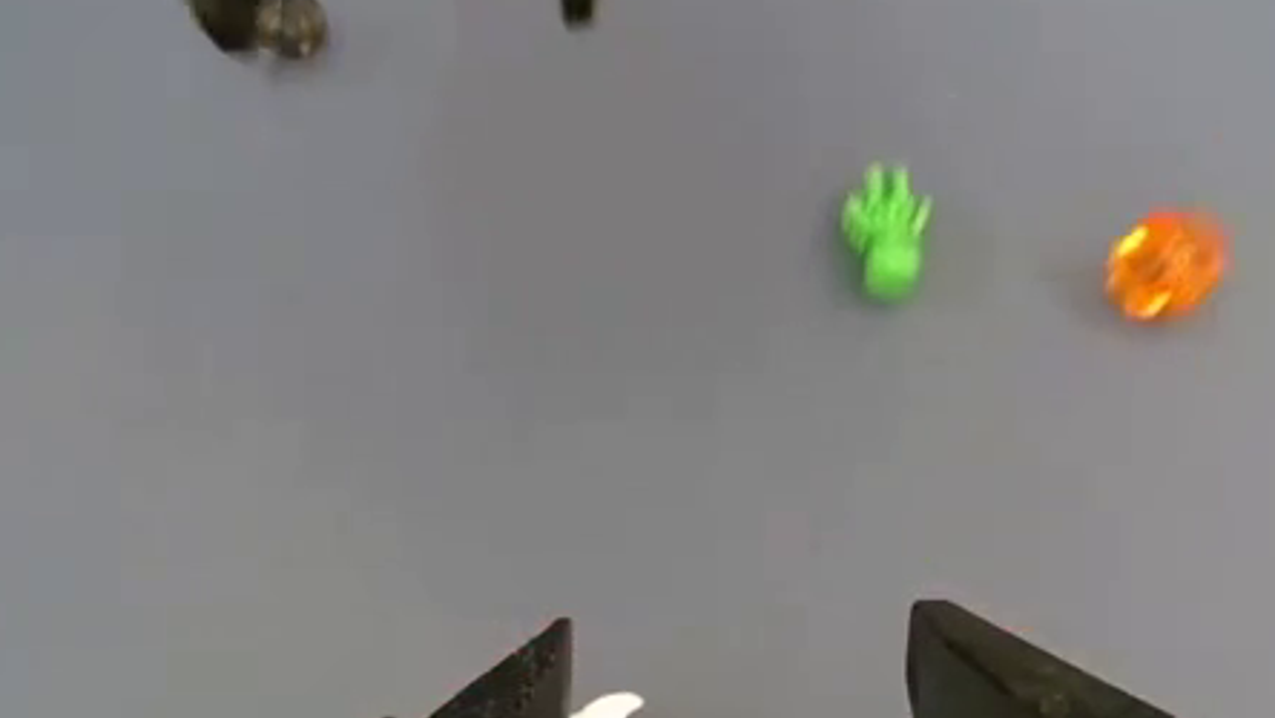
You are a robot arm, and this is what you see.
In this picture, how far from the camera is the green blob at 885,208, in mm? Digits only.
219
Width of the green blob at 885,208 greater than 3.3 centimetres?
no
